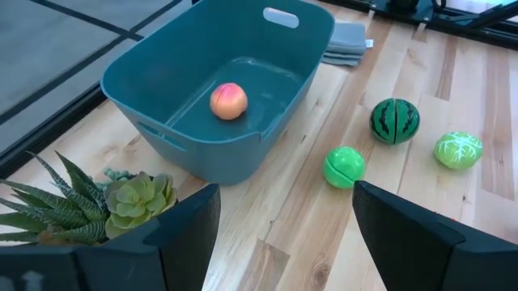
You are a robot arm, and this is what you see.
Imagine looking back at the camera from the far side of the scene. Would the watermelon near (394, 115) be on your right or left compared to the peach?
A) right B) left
B)
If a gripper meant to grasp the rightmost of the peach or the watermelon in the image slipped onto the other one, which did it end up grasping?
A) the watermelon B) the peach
B)
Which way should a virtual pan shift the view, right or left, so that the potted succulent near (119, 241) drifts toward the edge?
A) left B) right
B)
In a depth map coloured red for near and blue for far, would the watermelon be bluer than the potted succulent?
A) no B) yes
B)
